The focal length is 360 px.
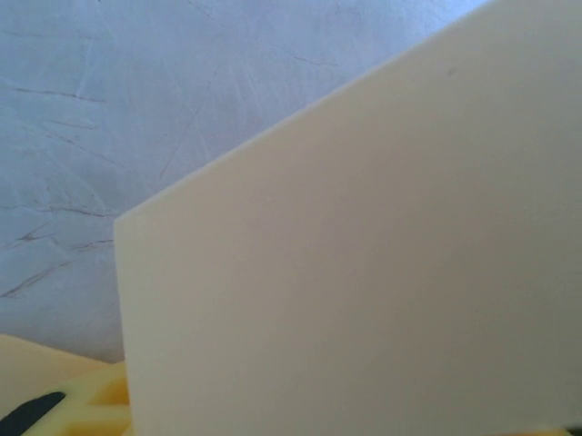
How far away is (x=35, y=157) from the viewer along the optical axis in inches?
3.01

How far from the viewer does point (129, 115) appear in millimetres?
85

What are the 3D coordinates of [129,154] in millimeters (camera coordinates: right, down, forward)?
(-38, -16, 86)

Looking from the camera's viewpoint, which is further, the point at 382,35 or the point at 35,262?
the point at 382,35

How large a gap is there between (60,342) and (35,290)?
13mm

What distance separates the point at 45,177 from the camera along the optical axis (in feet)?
0.254

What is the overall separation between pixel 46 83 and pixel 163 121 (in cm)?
2.5

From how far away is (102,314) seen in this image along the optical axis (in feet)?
0.272

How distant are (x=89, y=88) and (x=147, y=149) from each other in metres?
0.018

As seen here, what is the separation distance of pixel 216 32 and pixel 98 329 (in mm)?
81

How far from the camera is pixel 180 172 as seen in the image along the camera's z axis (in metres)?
0.092

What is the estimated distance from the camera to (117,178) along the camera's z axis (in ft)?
0.277

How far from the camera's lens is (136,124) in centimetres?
8.6

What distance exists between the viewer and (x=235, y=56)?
0.099 meters

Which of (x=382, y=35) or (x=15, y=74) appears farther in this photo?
(x=382, y=35)

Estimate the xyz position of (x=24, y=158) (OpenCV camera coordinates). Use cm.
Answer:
(-5.6, -1.3, 7.5)

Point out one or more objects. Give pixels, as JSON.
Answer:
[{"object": "pale box panel", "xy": [364, 273]}]

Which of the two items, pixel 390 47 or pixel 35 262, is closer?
pixel 35 262
